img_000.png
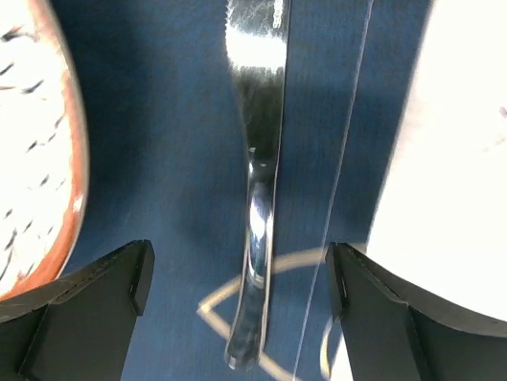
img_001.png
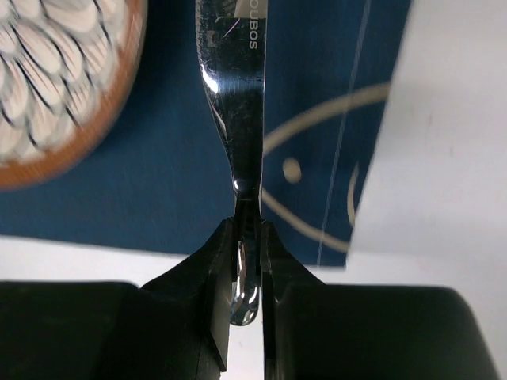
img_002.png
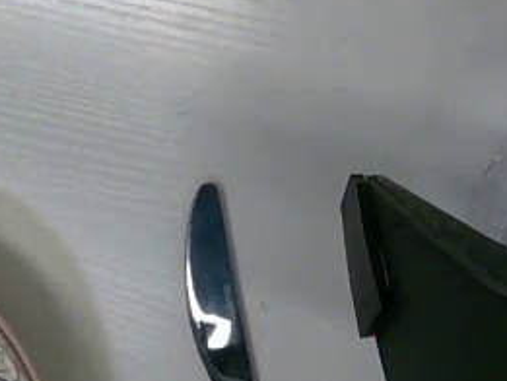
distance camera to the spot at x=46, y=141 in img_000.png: 150 mm
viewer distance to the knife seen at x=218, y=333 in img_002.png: 330 mm
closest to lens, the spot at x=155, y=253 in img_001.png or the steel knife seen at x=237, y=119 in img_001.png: The steel knife seen at x=237, y=119 in img_001.png
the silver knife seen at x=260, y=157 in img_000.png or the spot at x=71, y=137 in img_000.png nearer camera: The spot at x=71, y=137 in img_000.png
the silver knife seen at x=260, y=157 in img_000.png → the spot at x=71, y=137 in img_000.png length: 69 mm
